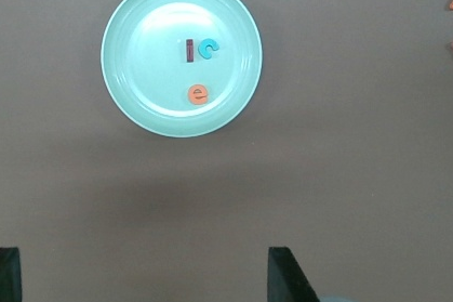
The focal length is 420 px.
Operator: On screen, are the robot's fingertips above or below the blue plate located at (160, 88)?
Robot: below
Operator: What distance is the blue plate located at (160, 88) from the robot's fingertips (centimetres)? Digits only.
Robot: 37.8
